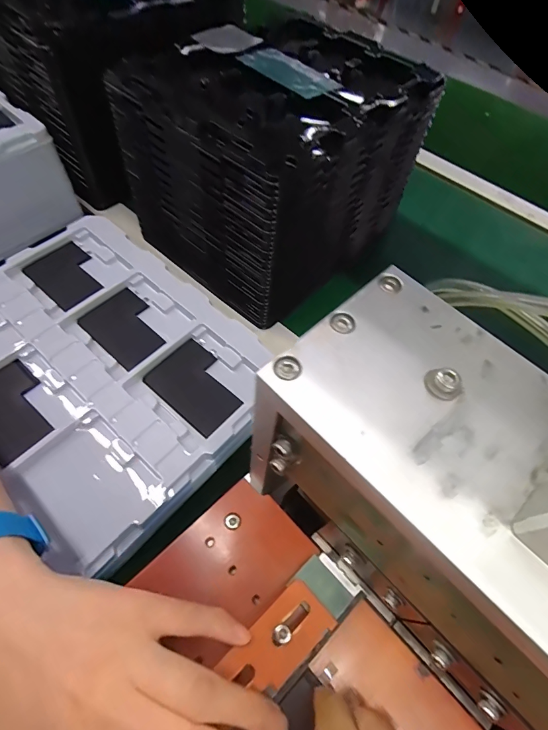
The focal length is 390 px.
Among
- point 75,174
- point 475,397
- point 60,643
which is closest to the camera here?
point 475,397

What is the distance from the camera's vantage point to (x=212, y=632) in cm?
19.0

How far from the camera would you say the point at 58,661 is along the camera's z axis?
0.549 feet

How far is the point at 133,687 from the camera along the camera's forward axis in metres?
0.163

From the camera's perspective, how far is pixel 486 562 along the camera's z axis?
10.8cm

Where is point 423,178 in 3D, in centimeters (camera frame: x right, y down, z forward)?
(19.5, -24.3, 50.2)

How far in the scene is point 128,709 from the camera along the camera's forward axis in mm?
159

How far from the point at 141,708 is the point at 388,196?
51.5cm

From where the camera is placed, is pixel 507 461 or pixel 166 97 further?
pixel 166 97

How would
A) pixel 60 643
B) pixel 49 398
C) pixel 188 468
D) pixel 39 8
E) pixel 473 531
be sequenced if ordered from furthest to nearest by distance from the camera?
pixel 39 8 > pixel 49 398 > pixel 188 468 > pixel 60 643 > pixel 473 531

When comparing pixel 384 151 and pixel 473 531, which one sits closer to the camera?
pixel 473 531

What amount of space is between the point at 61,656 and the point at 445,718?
187 millimetres

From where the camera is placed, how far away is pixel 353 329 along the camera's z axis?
145 millimetres

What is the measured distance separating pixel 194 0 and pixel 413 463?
0.558 m

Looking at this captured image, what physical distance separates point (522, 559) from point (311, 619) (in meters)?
0.130

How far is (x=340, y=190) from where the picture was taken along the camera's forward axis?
1.243 feet

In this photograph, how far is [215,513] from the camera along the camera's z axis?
0.771ft

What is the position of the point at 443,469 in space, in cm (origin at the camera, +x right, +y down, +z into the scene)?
(5.3, 3.3, 12.0)

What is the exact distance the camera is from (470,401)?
0.133 m

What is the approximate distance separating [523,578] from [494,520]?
15mm

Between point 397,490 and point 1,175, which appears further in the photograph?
point 1,175

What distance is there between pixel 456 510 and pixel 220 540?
0.512ft

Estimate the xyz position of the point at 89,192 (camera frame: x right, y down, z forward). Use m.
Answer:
(-0.258, -0.242, 0.541)
